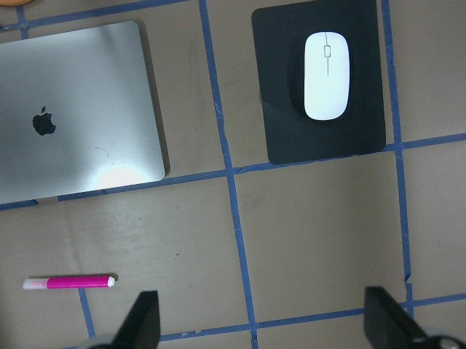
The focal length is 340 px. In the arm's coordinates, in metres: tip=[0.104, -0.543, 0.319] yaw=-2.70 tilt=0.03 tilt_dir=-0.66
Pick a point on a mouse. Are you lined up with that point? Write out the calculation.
Mouse: at (325, 47)
Where the gripper would land: (246, 195)
Error right in the picture ≈ 0.104 m
Error up in the picture ≈ 0.194 m
Picture right, in the arm's axes = (cos(yaw), sin(yaw)) = (cos(-2.70), sin(-2.70)) = (-0.904, -0.427)
Picture up, in the arm's axes = (-sin(yaw), cos(yaw)) = (0.427, -0.904)
Move = error right · picture right + error up · picture up = 0.104 · (-0.904, -0.427) + 0.194 · (0.427, -0.904) = (-0.011, -0.220) m
New position = tip + move = (0.104, -0.543) + (-0.011, -0.220) = (0.093, -0.763) m
Distance to move = √((-0.011)² + (-0.220)²) = 0.220 m
Lined up (within 0.02 m)? 0.220 ≥ 0.02, so no
